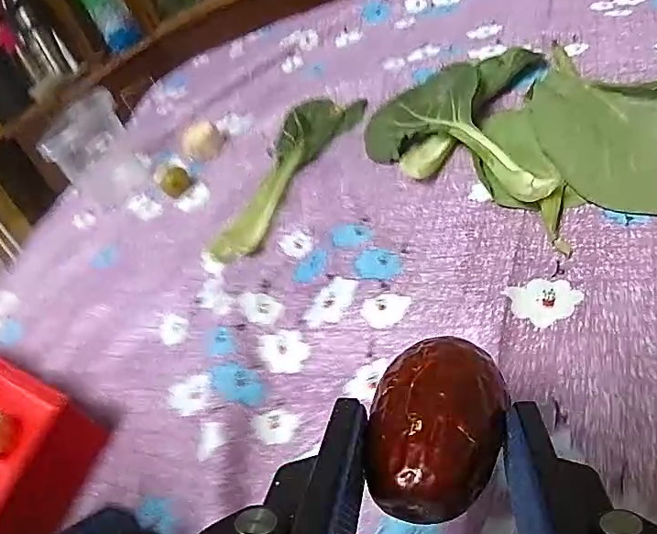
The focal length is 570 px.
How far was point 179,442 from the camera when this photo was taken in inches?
8.91

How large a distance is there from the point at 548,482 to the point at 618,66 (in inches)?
11.18

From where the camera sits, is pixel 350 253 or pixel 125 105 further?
pixel 125 105

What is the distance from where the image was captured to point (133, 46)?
54.58 inches

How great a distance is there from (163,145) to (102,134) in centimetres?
8.3

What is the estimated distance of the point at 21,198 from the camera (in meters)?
2.003

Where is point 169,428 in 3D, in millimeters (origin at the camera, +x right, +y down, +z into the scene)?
(-72, 70, 235)

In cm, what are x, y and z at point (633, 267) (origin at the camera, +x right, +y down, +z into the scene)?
(11.0, 0.0, 18.2)

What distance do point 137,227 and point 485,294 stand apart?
28.2 centimetres

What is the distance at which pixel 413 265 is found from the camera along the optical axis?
23.3cm

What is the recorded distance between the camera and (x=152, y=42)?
54.18 inches

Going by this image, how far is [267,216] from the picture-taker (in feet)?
1.033

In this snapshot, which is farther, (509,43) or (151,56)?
(151,56)

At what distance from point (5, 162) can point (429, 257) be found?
2178 mm

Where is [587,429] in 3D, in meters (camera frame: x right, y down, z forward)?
(0.076, 0.049, 0.149)

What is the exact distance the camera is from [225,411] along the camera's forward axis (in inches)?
8.83

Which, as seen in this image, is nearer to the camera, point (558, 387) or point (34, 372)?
point (558, 387)

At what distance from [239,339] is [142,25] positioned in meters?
1.402

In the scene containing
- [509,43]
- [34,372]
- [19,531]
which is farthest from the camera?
[509,43]

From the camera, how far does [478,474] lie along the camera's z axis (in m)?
0.109

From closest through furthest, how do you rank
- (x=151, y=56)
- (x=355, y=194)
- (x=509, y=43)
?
(x=355, y=194) → (x=509, y=43) → (x=151, y=56)

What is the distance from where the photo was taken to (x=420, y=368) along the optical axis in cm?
12.2

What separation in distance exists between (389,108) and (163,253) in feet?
0.549
